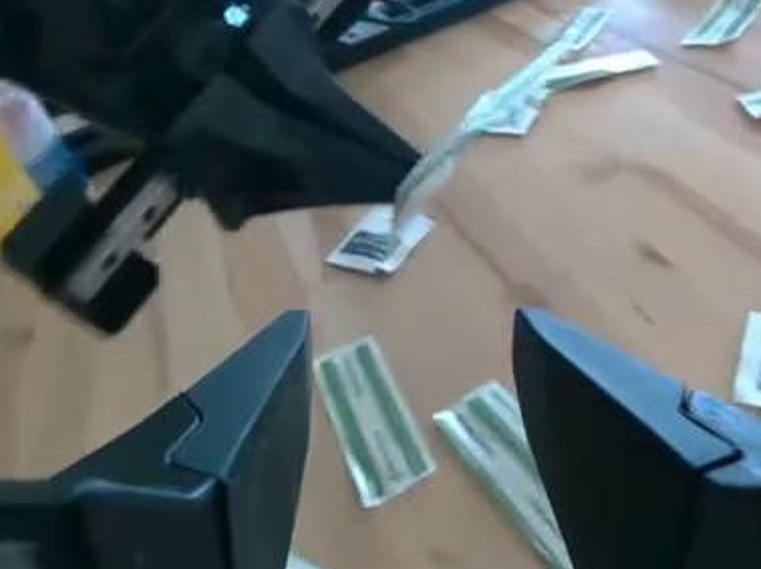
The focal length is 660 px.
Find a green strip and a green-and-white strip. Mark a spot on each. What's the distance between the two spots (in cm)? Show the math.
Green strip: at (335, 389), depth ≈ 32.5 cm
Green-and-white strip: at (383, 449), depth ≈ 29.0 cm
Offset across the image ≈ 3.0 cm
Depth offset = 32.5 − 29.0 = 3.5 cm
Distance = √(offset across the image² + depth offset²) = √(3.0² + 3.5²) = 4.6 cm
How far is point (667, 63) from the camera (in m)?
0.47
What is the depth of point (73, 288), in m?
0.20
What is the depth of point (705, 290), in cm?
30.7
